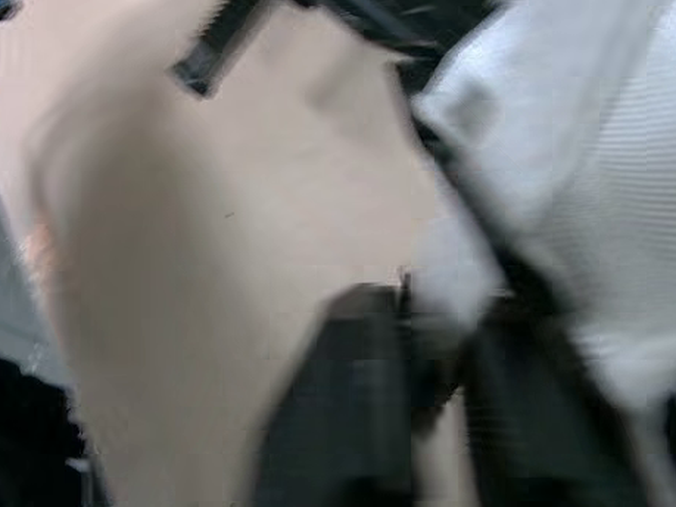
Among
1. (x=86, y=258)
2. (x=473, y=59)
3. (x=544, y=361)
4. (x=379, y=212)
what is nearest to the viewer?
(x=544, y=361)

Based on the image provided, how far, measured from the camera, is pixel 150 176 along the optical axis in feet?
0.80

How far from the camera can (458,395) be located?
70mm

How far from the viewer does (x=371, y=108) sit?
0.18 metres

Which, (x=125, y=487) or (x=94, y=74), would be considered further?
(x=94, y=74)

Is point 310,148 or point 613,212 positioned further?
point 310,148

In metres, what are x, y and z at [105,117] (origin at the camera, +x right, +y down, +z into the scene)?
(-0.115, -0.067, 0.288)

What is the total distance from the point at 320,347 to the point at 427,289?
16 millimetres

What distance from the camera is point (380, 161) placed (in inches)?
6.62

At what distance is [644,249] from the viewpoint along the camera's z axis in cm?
6.6

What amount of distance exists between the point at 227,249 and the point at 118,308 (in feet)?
0.19

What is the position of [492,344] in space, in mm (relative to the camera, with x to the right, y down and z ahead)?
(18, 10, 66)

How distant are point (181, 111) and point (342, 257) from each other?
12.2 centimetres

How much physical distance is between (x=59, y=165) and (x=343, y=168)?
19.0 cm

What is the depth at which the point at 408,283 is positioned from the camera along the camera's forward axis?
78 mm

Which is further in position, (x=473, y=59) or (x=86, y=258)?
(x=86, y=258)

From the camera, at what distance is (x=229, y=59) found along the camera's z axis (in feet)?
0.59

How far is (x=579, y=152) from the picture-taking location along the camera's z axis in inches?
2.70

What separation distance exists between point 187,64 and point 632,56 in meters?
0.14

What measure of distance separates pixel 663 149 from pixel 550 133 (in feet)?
0.04

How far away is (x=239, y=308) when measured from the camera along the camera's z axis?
18.4cm

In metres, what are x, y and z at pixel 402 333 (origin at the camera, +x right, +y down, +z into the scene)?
(0.008, 0.010, 0.069)

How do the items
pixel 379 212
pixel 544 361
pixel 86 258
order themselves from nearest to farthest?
pixel 544 361 → pixel 379 212 → pixel 86 258
